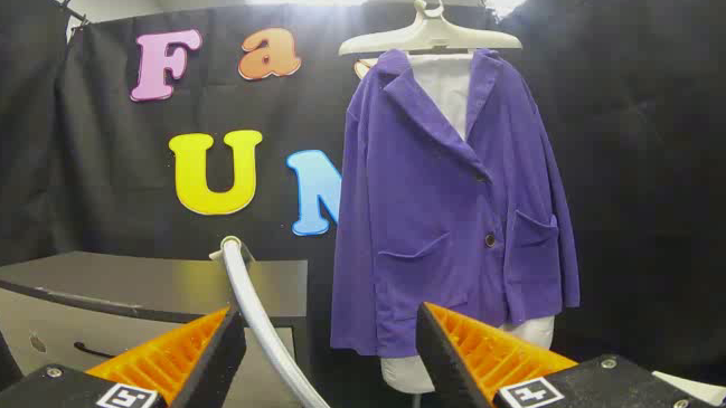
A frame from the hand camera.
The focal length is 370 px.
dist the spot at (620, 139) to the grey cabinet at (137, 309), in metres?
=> 1.117m
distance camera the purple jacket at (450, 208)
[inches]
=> That's 22.1in.
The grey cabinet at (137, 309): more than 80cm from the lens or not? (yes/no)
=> No.
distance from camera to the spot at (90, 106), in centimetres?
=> Somewhere near 92.1cm.
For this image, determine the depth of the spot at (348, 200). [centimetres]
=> Somewhere near 57.3cm.
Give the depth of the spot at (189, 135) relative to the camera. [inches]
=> The camera is 40.3in from the spot at (189, 135).
